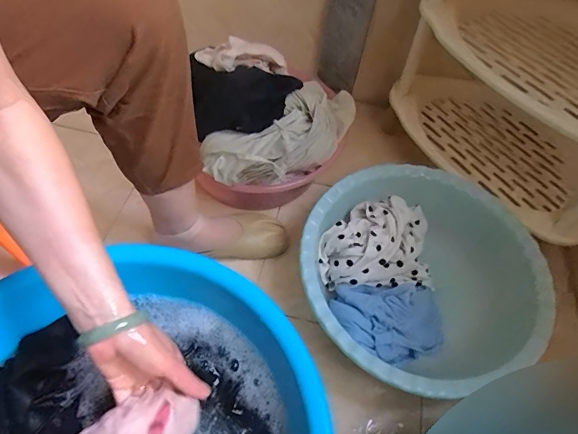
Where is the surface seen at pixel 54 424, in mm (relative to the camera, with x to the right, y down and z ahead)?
(-281, 248, 465)

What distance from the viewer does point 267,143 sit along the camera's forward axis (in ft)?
2.00

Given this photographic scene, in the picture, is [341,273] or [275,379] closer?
[275,379]

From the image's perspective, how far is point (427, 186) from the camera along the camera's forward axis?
0.69 m

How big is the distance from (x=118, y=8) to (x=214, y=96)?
35.7 cm

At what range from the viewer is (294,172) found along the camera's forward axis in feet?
2.30

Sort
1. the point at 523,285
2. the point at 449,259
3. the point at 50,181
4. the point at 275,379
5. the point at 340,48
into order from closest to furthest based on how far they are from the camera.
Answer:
the point at 50,181
the point at 275,379
the point at 523,285
the point at 449,259
the point at 340,48

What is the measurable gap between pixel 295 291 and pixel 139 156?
0.36 metres

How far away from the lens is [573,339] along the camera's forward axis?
670 millimetres

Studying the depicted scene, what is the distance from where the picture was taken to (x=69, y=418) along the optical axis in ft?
1.55

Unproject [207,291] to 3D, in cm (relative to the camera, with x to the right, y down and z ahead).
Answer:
(-12.0, 10.9, 57.3)

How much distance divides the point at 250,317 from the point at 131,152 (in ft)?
0.90

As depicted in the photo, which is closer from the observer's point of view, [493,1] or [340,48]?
[493,1]

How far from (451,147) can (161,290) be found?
621 mm

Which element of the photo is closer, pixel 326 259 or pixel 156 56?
pixel 156 56

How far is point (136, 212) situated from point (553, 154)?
0.84 metres

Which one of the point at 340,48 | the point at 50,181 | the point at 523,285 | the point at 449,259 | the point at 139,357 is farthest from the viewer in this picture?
the point at 340,48

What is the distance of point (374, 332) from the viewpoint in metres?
0.58

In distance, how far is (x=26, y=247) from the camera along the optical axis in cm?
34.4

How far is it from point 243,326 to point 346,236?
21.1cm

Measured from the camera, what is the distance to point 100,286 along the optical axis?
35.9cm

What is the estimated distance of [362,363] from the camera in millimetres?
513

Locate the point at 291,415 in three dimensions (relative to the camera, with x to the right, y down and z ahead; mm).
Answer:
(4, 253, 495)
